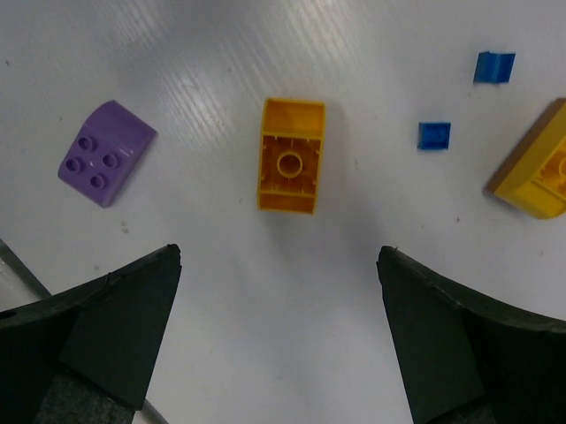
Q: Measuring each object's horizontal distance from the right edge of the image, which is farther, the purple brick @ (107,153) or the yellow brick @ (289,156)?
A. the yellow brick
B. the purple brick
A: B
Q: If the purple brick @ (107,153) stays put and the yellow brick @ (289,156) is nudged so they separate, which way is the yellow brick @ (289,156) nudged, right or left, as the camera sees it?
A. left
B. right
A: B
